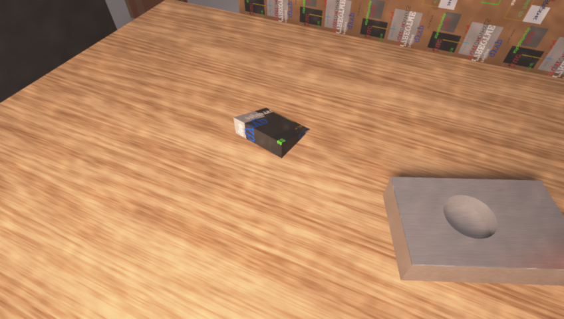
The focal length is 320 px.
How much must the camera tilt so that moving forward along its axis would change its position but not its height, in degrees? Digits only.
49
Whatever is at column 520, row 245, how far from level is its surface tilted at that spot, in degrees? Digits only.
0
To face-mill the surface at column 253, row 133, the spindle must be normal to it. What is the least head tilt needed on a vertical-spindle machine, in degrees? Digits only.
90
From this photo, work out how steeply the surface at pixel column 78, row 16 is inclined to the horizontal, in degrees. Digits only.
90
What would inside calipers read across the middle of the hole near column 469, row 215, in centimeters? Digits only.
3.9
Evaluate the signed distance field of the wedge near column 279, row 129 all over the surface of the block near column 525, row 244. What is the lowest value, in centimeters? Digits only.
10.4
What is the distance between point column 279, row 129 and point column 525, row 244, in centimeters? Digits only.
22.9
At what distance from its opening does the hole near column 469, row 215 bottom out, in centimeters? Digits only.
1.2
